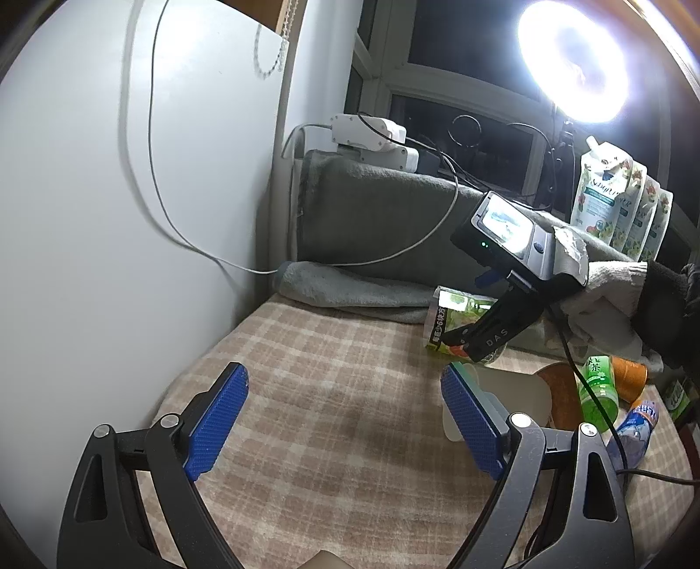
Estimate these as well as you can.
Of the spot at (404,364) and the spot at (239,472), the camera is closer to the spot at (239,472).
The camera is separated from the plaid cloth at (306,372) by 272mm.
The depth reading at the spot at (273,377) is 258mm.
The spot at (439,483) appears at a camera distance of 173mm.
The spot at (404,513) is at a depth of 149mm.
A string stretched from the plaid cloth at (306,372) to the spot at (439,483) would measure 172mm.
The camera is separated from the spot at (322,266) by 396mm.
